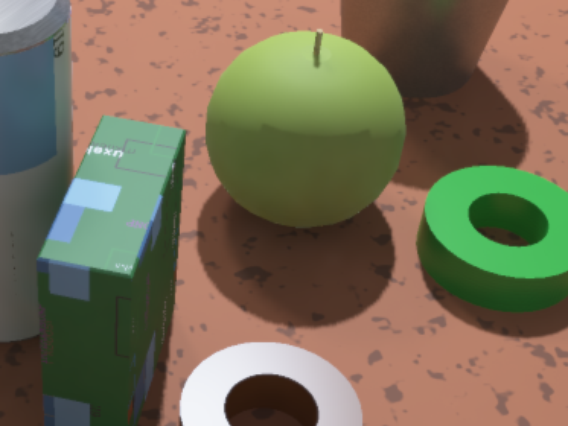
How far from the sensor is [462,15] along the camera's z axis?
53.3 cm

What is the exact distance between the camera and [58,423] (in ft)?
1.281

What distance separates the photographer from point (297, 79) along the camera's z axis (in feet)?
1.471

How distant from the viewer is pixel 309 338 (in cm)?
44.8

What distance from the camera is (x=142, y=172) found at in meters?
0.374

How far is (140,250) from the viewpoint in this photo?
34.8 cm

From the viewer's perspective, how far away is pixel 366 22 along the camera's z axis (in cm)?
54.9

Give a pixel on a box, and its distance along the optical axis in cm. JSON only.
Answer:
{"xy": [110, 283], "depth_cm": 34.2}
